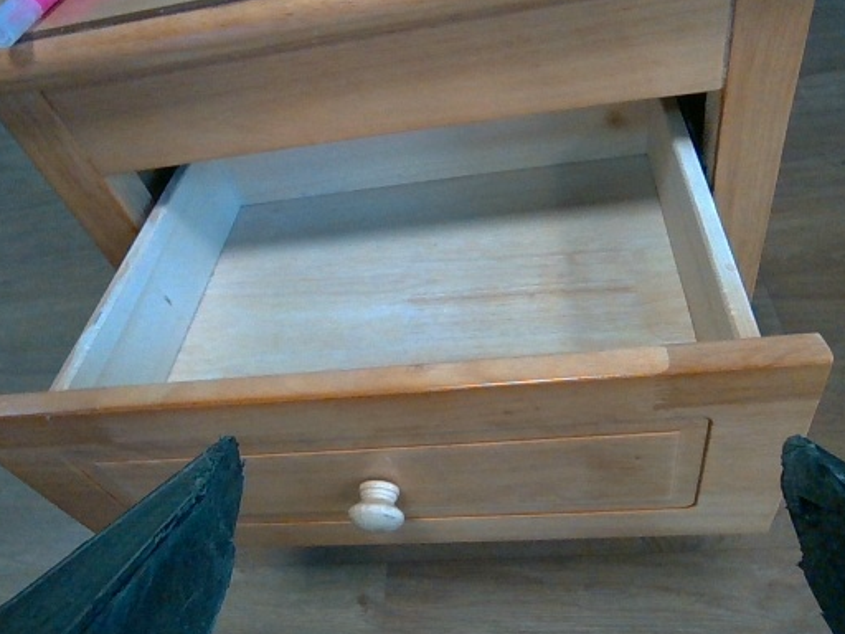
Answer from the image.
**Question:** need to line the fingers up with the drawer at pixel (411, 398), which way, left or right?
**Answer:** Left

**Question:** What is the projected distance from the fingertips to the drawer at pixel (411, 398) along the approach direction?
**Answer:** About 0.127 metres

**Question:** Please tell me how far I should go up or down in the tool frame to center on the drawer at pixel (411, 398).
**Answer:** Down by 0.089 metres

